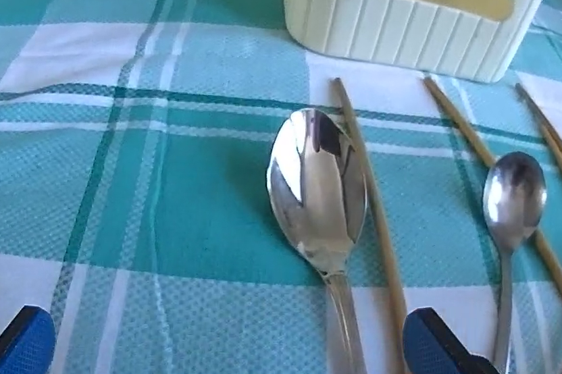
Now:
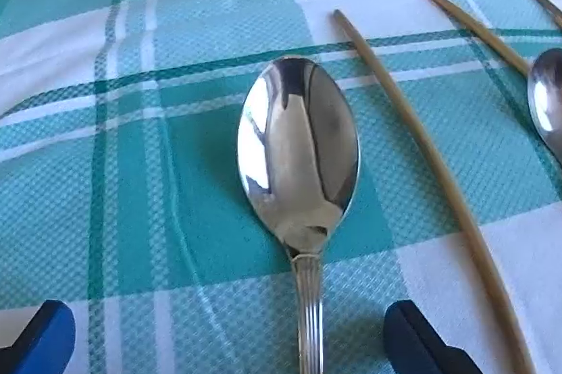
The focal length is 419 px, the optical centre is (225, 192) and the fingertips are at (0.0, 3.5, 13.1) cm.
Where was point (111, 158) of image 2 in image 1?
[113, 154]
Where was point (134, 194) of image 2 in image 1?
[123, 188]
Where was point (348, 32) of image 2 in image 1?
[341, 99]
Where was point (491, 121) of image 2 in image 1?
[444, 204]
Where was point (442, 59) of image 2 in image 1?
[417, 141]
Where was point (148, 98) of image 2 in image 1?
[157, 113]
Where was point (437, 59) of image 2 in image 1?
[413, 140]
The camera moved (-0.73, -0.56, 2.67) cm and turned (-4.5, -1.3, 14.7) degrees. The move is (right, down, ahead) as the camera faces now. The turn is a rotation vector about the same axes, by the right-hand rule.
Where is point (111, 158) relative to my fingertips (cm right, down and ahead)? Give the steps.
Same point in image 1: (113, 154)
Lens distortion: small
Corrected for the turn = (113, 154) rotated by (4.5, 1.3, -14.7) degrees = (112, 150)
Shift in y = 150 − 158 = -8 px, too small to triangulate
Depth by eye ≈ 15.5 cm
Right of the camera = (x − centre x) × depth / focal length = (111 − 225) × 15.5 / 419 = -4.2 cm
Down from the camera = (y − centre y) × depth / focal length = (158 − 192) × 15.5 / 419 = -1.3 cm
From the fingertips = (right, down, depth) − fingertips = (-4.2, -1.3, 15.5) − (0.0, 3.5, 13.1) = (-4.2, -4.8, 2.4) cm
Between the fingers? no
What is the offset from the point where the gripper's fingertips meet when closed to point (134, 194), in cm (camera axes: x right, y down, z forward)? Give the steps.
Same point in image 1: (123, 188)
Lens distortion: too large to triangulate
Depth by eye ≈ 14.6 cm
Right of the camera = (x − centre x) × depth / focal length = (134 − 225) × 14.6 / 419 = -3.2 cm
Down from the camera = (y − centre y) × depth / focal length = (194 − 192) × 14.6 / 419 = 0.1 cm
From the fingertips = (right, down, depth) − fingertips = (-3.2, 0.1, 14.6) − (0.0, 3.5, 13.1) = (-3.2, -3.4, 1.5) cm
Between the fingers? no
